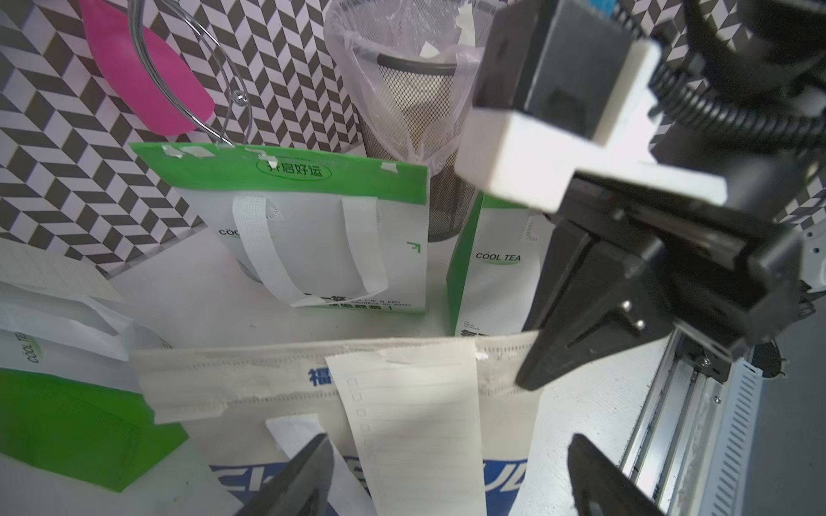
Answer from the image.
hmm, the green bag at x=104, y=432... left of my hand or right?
Left.
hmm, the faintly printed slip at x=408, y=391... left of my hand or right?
Left.
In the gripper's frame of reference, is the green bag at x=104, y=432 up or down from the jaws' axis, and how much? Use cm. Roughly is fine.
It's 16 centimetres down.
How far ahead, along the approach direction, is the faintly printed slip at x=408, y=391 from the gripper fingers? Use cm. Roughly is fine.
Roughly 5 centimetres.
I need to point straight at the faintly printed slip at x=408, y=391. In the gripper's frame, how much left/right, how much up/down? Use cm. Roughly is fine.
1 centimetre left, 3 centimetres down.
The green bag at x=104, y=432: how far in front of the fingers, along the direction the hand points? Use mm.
Roughly 123 millimetres.
